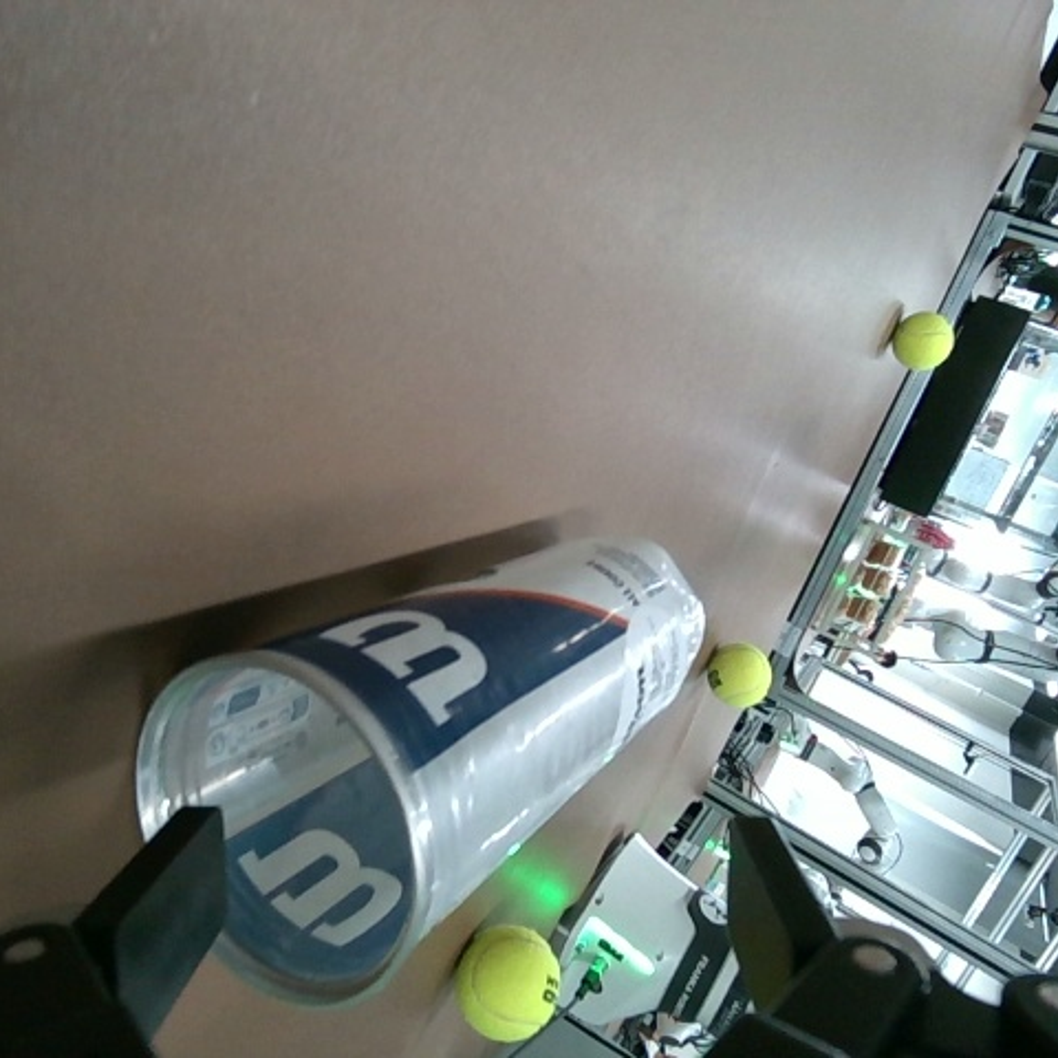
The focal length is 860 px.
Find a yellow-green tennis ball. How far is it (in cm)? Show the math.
Position in the image: (508, 975)
Edges: (455, 984), (558, 984)
Apparent size = 558 − 455 = 103 px
Real size ≈ 6.4 cm
Depth = focal length × real size ÷ apparent size = 860 × 6.4 ÷ 103 = 53.4 cm
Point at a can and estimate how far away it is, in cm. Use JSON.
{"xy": [380, 750], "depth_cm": 16.4}
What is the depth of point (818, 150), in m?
0.430
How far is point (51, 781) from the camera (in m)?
0.169
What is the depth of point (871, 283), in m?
0.739
